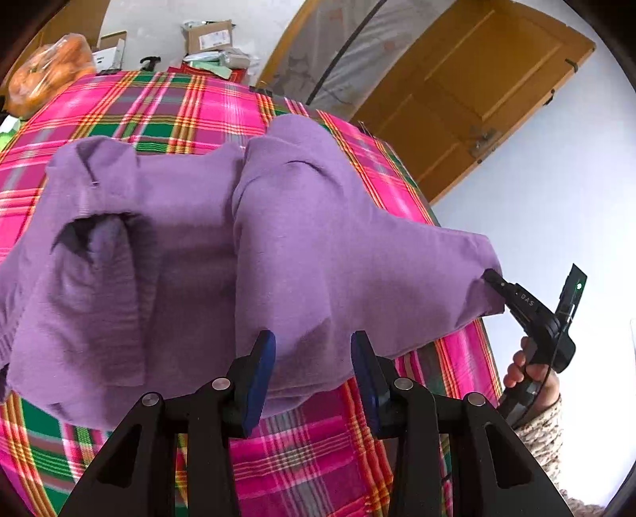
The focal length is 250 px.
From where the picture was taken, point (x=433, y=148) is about 1015 mm away.
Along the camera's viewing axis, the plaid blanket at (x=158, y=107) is 222 mm out.
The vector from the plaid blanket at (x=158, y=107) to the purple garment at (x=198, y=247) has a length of 254 mm.
